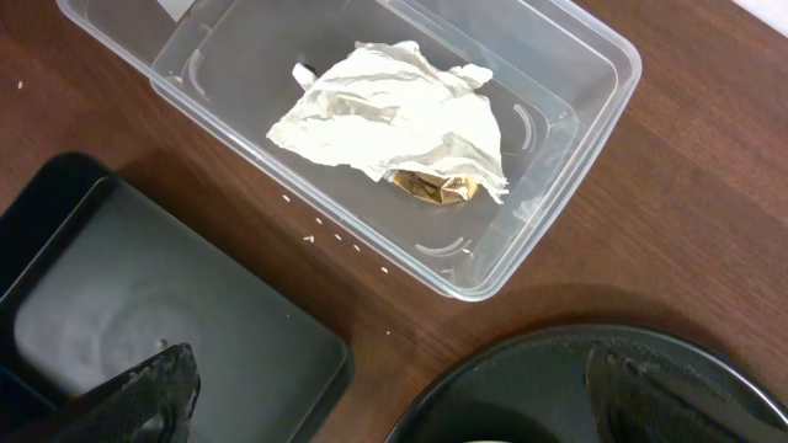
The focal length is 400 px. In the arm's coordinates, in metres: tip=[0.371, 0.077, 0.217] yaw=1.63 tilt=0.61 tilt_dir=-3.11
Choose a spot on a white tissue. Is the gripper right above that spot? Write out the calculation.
White tissue: at (389, 115)
Spot straight below the gripper: (389, 307)
Gap right in the image ≈ -0.002 m
Gap up in the image ≈ 0.141 m
Image right, in the arm's axes = (cos(yaw), sin(yaw)) = (cos(1.63), sin(1.63)) = (-0.059, 0.998)
Image up, in the arm's axes = (-sin(yaw), cos(yaw)) = (-0.998, -0.059)
Move = gap right × image right + gap up × image up = -0.002 × (-0.059, 0.998) + 0.141 × (-0.998, -0.059) = (-0.141, -0.010) m
Goal = tip + move = (0.371, 0.077) + (-0.141, -0.010) = (0.230, 0.067) m
Length of the move = √((-0.141)² + (-0.010)²) = 0.141 m
Lined up (within 0.02 m)? 0.141 ≥ 0.02, so no
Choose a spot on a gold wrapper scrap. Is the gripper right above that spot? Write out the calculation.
Gold wrapper scrap: at (441, 191)
Spot straight below the gripper: (389, 307)
Gap right in the image ≈ 0.038 m
Gap up in the image ≈ 0.088 m
Image right, in the arm's axes = (cos(yaw), sin(yaw)) = (cos(1.63), sin(1.63)) = (-0.059, 0.998)
Image up, in the arm's axes = (-sin(yaw), cos(yaw)) = (-0.998, -0.059)
Move = gap right × image right + gap up × image up = 0.038 × (-0.059, 0.998) + 0.088 × (-0.998, -0.059) = (-0.090, 0.033) m
Goal = tip + move = (0.371, 0.077) + (-0.090, 0.033) = (0.281, 0.110) m
Length of the move = √((-0.090)² + 0.033²) = 0.096 m
Lined up (within 0.02 m)? 0.096 ≥ 0.02, so no
